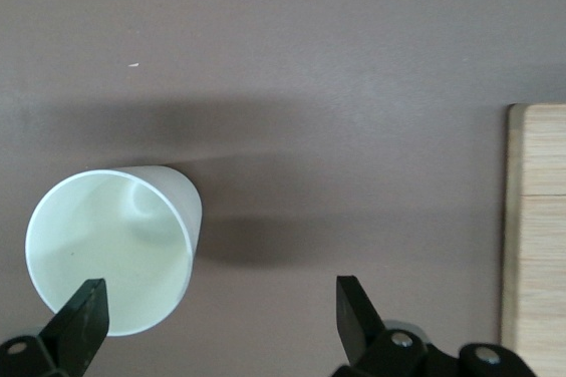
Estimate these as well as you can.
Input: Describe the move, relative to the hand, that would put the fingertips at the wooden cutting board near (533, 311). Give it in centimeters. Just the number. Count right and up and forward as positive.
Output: [+18.1, -4.7, +5.7]
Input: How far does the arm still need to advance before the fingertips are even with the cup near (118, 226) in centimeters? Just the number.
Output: 8.3
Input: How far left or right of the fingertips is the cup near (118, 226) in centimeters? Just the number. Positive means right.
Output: -7.0
